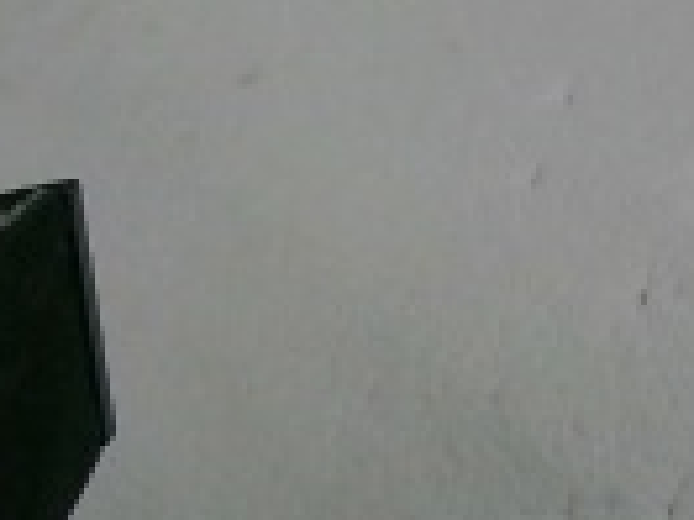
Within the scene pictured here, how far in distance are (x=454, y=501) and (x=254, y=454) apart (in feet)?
0.09

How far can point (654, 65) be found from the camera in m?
0.20

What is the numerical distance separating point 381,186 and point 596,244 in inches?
1.42

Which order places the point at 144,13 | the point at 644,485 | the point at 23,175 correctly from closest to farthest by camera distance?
the point at 644,485
the point at 23,175
the point at 144,13

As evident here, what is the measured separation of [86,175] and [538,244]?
0.07m

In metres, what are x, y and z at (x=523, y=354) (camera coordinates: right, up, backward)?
(0.026, -0.014, -0.165)

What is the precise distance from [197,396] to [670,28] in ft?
0.34

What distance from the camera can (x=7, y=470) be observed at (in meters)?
0.08

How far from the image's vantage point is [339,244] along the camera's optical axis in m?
0.18

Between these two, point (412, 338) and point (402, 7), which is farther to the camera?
point (402, 7)

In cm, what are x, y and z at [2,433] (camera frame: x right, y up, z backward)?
(-2.3, -1.2, -8.3)

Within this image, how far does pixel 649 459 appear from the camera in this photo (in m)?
0.15

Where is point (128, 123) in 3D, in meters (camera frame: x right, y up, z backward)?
(-0.036, 0.023, -0.199)

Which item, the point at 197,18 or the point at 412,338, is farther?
the point at 197,18

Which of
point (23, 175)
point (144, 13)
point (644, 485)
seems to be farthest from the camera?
point (144, 13)

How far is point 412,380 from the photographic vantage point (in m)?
0.17

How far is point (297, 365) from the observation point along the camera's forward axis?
16.9cm

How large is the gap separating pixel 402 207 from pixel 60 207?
0.321 ft

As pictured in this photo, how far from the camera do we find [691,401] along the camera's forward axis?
158mm

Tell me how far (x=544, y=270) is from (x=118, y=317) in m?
0.06

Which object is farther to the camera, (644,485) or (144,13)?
(144,13)

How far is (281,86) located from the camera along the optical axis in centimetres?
20.1

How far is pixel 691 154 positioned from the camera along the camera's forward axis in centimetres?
18.3
